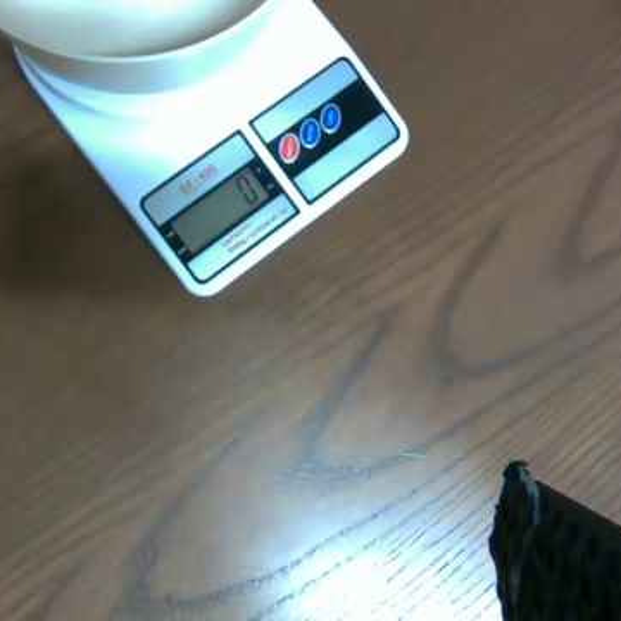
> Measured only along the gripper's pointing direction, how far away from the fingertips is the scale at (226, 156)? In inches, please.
9.2in
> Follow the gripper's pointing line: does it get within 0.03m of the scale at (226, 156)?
yes
